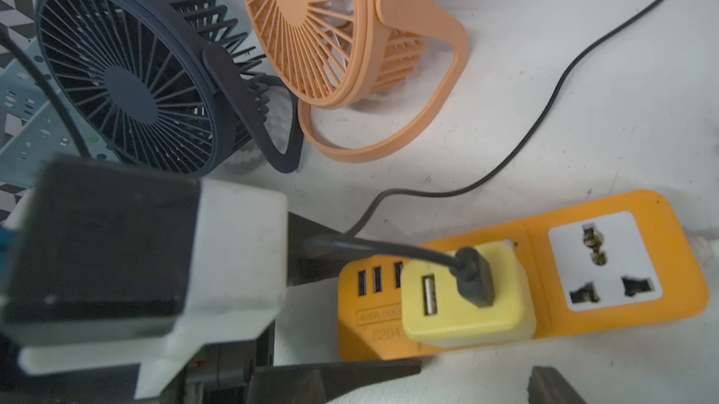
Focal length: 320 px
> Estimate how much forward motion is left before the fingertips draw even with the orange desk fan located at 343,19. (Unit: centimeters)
Approx. 12.3 cm.
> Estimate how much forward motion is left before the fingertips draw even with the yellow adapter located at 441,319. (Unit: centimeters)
Approx. 2.4 cm.
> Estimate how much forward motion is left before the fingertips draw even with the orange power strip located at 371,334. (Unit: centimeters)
Approx. 4.9 cm.
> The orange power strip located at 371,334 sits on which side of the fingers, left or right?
Looks like left.
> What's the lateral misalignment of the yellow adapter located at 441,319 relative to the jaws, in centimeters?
It comes to 1.0 cm to the right.
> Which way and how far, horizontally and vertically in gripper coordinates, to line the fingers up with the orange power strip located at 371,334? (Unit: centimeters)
You'd move 1.9 cm to the left and 3.8 cm down.
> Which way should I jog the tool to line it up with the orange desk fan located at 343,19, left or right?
My answer: left.
